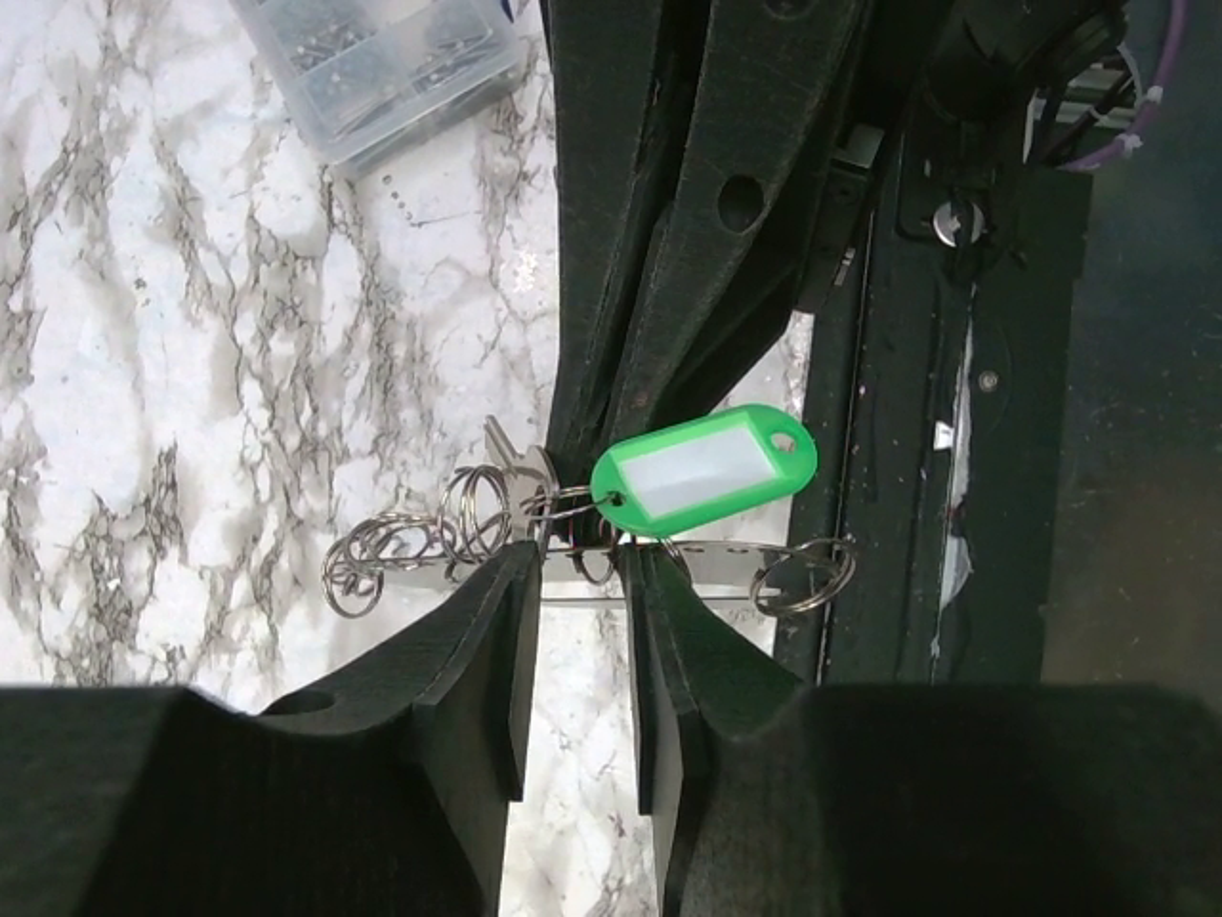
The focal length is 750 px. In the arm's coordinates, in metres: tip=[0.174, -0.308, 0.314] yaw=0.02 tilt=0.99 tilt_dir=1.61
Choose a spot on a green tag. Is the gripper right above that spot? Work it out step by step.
Green tag: pixel (705, 469)
Spot straight below the gripper: (588, 562)
Offset right in the image ≈ 0.023 m
Offset up in the image ≈ 0.018 m
Image right, in the arm's axes = (cos(yaw), sin(yaw)) = (cos(0.02), sin(0.02)) = (1.000, 0.020)
Image up, in the arm's axes = (-sin(yaw), cos(yaw)) = (-0.020, 1.000)
Move = offset right × image right + offset up × image up = 0.023 × (1.000, 0.020) + 0.018 × (-0.020, 1.000) = (0.023, 0.018) m
Goal = tip + move = (0.174, -0.308) + (0.023, 0.018) = (0.197, -0.290) m
Distance to move = √(0.023² + 0.018²) = 0.029 m
Lined up (within 0.02 m)? 0.029 ≥ 0.02, so no
